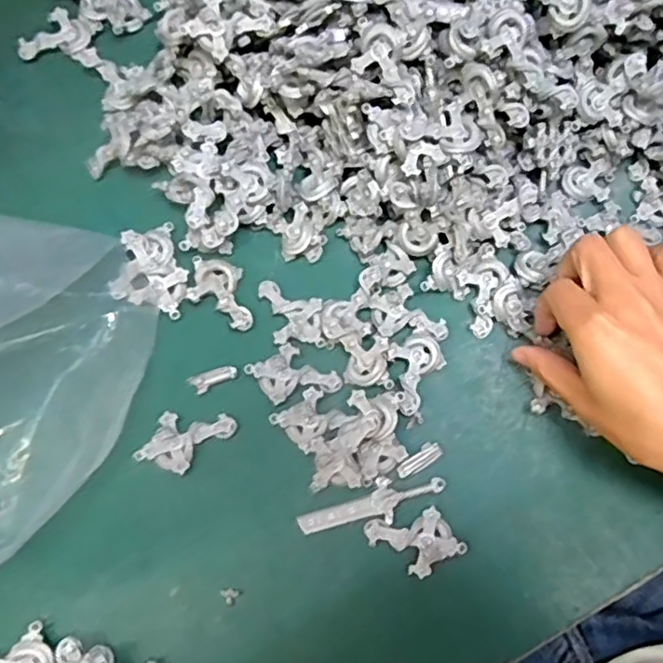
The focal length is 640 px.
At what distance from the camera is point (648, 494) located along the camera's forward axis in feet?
1.064

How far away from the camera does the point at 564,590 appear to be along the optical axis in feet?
1.026

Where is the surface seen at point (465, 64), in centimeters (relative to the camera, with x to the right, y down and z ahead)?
(7.5, -14.6, 34.7)

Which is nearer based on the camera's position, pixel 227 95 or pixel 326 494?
pixel 326 494

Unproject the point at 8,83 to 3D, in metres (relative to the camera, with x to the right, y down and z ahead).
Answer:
(-0.199, -0.156, 0.440)

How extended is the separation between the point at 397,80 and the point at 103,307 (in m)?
0.200

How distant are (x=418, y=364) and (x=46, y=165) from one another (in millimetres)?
261

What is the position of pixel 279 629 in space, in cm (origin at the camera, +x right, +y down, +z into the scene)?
(-2.4, 15.1, 32.6)

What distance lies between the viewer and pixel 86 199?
414 millimetres

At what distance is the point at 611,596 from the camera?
1.018 feet

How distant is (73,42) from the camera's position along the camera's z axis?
0.437 meters

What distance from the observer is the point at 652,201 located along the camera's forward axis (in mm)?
363

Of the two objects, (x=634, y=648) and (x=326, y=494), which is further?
(x=634, y=648)

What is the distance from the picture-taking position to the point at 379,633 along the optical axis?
31.8 centimetres

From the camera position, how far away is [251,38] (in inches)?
15.21

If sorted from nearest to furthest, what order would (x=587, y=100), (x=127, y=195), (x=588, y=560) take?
1. (x=588, y=560)
2. (x=587, y=100)
3. (x=127, y=195)

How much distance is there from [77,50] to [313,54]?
6.62 inches

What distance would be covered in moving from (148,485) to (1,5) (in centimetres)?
33.3

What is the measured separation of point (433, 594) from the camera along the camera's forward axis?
0.320 m

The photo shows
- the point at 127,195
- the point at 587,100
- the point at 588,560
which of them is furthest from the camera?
the point at 127,195

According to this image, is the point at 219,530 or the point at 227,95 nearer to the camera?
the point at 219,530

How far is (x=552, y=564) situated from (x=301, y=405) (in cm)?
15.7

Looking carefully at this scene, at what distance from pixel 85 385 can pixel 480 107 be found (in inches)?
10.26
